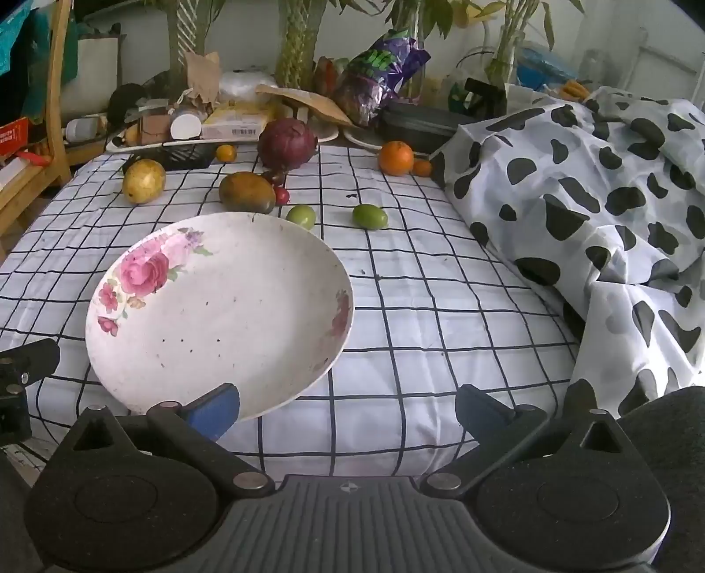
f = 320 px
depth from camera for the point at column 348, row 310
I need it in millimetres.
Maybe 227 mm.
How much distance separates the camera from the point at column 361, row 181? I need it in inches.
About 16.6 in.
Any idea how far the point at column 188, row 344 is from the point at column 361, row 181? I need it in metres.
They're about 0.312 m apart.
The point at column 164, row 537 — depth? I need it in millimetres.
Looks like 36 mm.
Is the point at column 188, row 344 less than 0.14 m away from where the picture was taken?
No
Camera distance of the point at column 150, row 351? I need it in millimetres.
It's roughly 208 mm from the lens.
